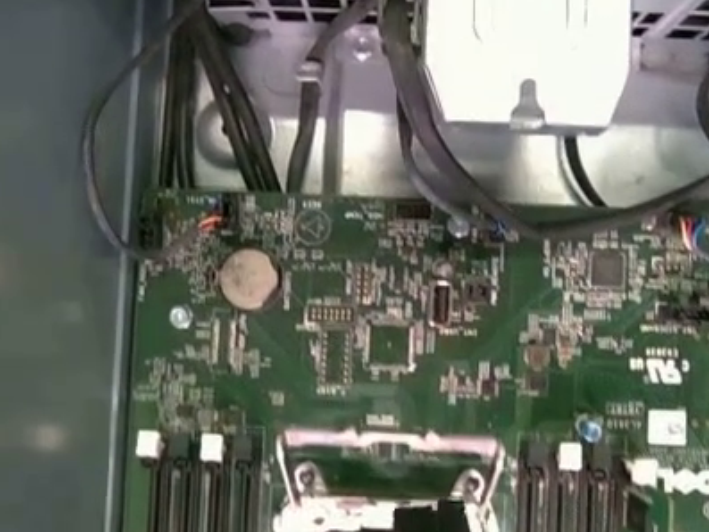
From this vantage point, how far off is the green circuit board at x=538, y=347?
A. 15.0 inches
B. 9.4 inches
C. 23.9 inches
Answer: B
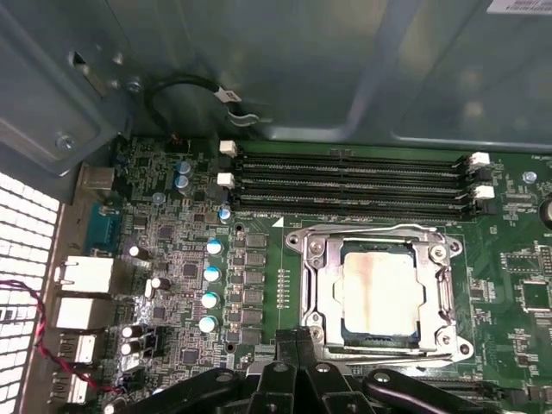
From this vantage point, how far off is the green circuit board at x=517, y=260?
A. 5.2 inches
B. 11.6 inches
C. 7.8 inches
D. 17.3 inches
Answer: C
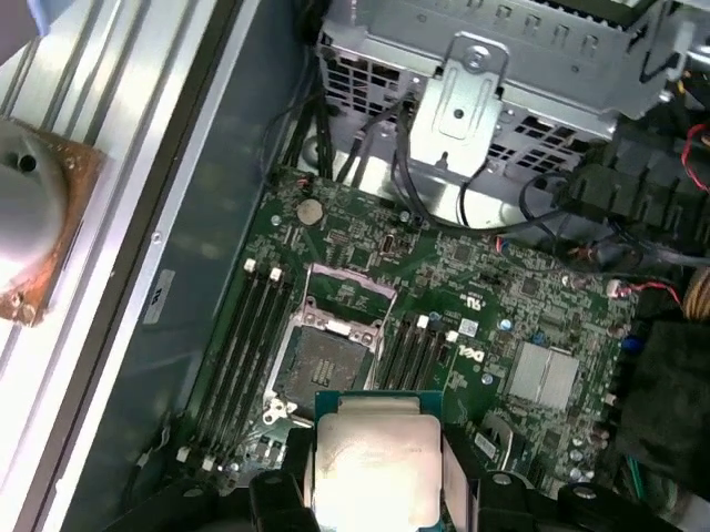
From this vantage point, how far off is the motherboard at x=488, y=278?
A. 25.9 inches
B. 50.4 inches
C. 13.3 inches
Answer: C
